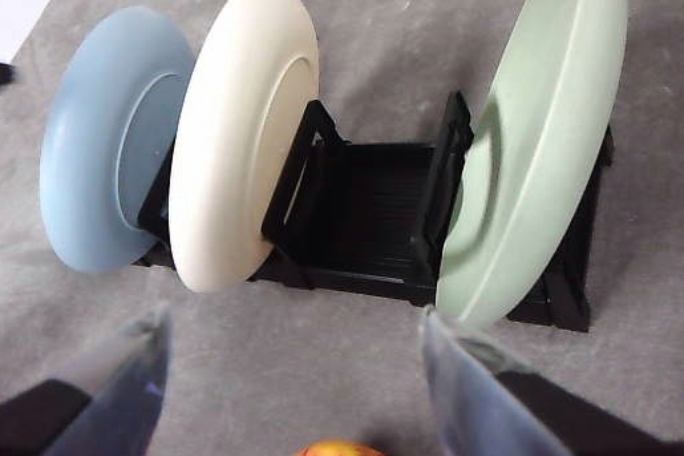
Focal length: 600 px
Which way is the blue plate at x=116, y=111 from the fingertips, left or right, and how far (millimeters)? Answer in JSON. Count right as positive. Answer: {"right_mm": -117}
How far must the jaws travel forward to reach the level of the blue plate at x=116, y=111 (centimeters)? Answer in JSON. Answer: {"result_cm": 26.8}
